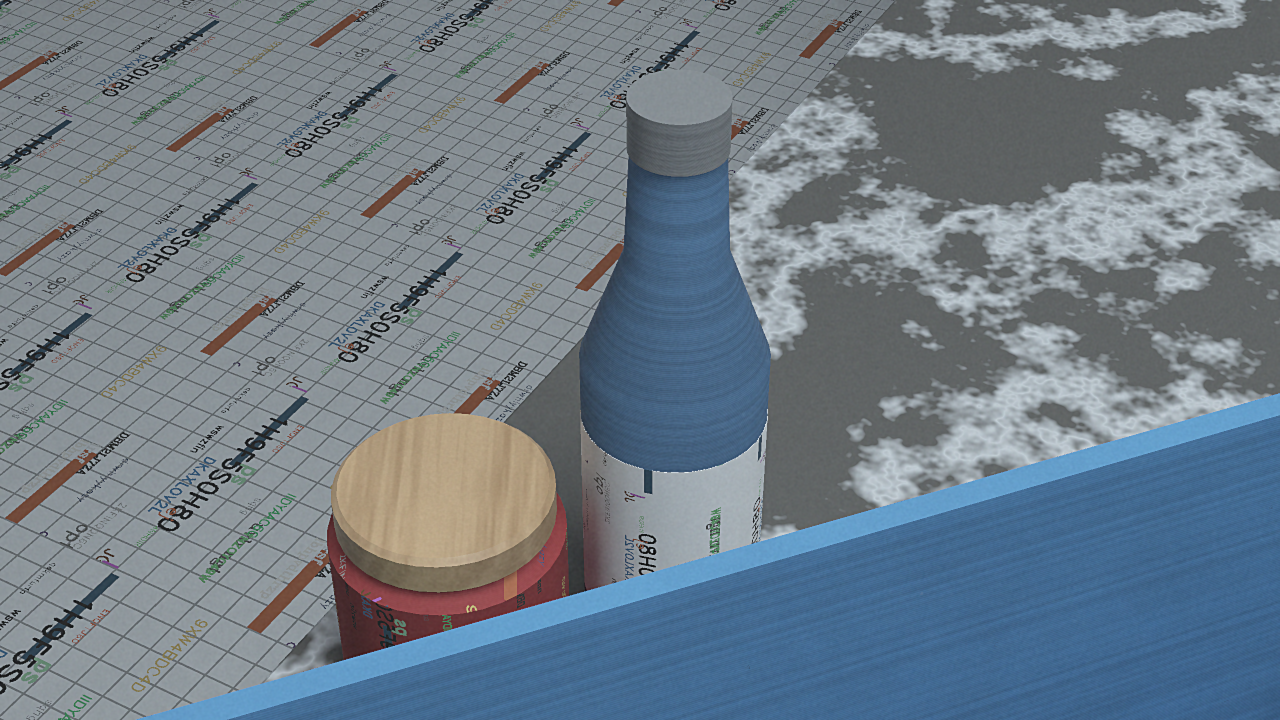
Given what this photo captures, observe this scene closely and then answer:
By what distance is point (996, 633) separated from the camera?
17.78 inches

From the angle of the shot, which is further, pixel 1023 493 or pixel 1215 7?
pixel 1215 7

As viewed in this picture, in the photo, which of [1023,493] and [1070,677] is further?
[1070,677]

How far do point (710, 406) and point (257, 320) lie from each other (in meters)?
1.666

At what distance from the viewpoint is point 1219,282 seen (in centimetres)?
85.0

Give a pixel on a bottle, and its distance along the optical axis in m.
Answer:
(673, 352), 0.560 m

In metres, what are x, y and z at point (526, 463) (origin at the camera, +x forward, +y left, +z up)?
(0.614, 0.037, -0.034)

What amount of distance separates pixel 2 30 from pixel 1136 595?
98.68 inches

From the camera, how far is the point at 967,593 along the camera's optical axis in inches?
17.22

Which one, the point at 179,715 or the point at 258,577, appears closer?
the point at 179,715

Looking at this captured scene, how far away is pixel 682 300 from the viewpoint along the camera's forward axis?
55.5 centimetres

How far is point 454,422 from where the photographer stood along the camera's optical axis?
2.067 feet

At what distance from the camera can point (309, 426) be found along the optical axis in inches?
79.67

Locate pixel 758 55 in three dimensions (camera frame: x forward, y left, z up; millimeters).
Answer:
(2636, -166, 426)

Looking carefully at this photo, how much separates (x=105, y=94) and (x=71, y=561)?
35.43 inches

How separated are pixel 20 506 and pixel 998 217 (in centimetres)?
132.9

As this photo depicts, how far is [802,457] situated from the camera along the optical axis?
0.758 meters

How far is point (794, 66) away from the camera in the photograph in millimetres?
2613
